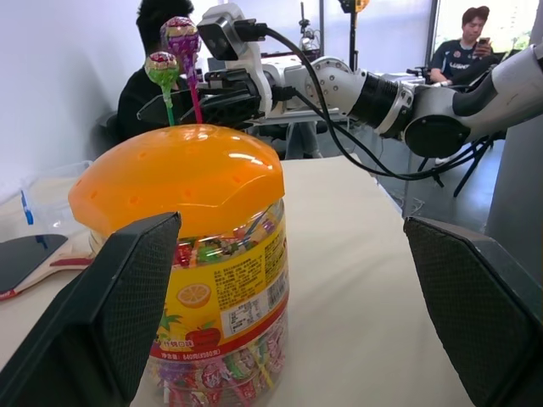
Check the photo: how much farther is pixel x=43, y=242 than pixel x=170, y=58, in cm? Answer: Around 22.7cm deeper.
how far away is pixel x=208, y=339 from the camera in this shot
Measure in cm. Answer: 20.8cm from the camera.
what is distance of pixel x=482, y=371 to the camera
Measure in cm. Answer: Pixel x=482, y=371 sits about 6.7cm away.
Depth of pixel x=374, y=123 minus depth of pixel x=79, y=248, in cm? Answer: Something like -7.0cm.
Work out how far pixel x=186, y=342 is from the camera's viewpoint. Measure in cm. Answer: It's roughly 20.6cm from the lens.
